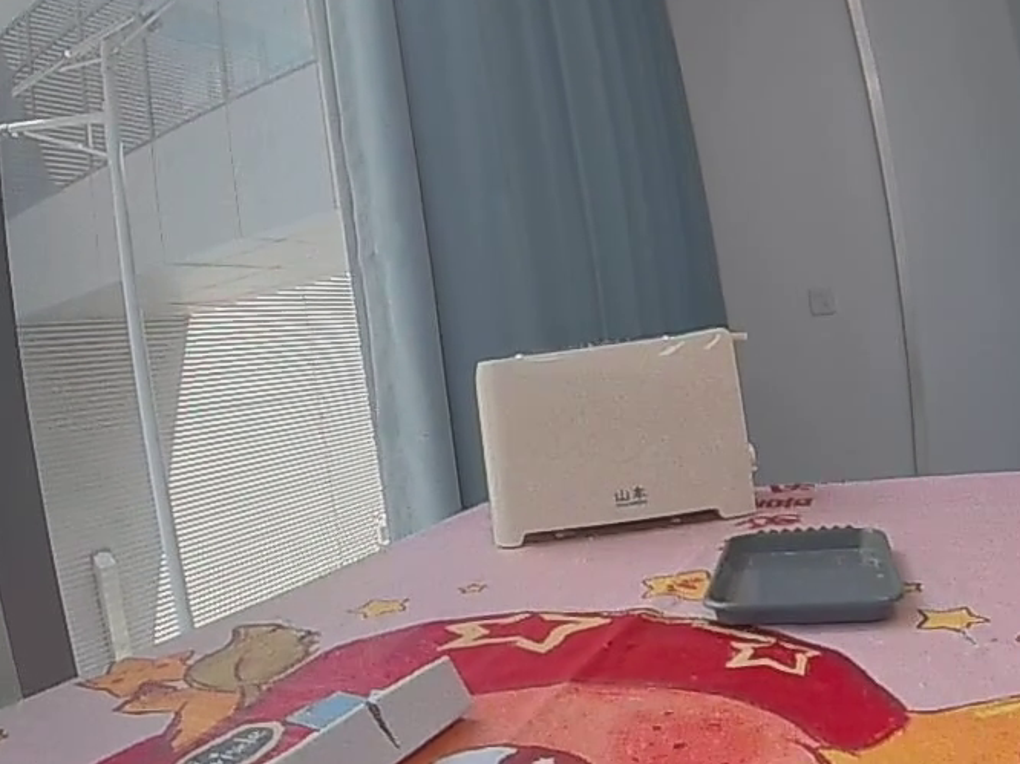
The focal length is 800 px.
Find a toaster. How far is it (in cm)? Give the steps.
Location: (614, 434)
Opposite edges: (485, 455), (745, 420)
Apparent span = sqrt((745 - 485)**2 + (455 - 420)**2) = 262 px
Actual span ~ 22.0 cm
Distance = focal length * actual span / apparent span = 800 * 22.0 / 262 = 67.2 cm
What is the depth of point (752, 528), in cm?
60.0
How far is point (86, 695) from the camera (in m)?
0.423
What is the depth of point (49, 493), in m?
0.863
